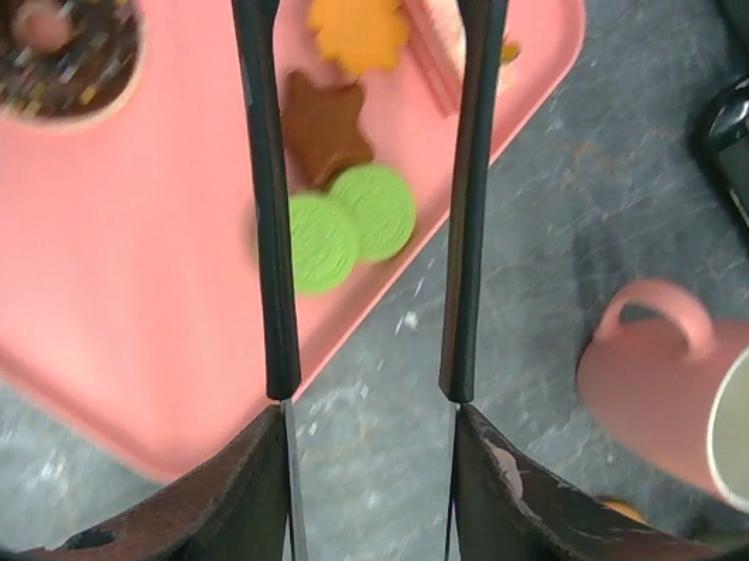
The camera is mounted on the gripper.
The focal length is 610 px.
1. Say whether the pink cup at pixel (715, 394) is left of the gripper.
Nope.
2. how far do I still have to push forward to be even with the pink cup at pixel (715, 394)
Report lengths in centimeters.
Around 5.9 cm.
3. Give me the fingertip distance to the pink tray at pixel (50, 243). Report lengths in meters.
Around 0.172 m.
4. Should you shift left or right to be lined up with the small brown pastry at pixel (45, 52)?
Left.
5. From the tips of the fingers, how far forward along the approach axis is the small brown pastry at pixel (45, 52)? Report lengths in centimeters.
Around 13.1 cm.
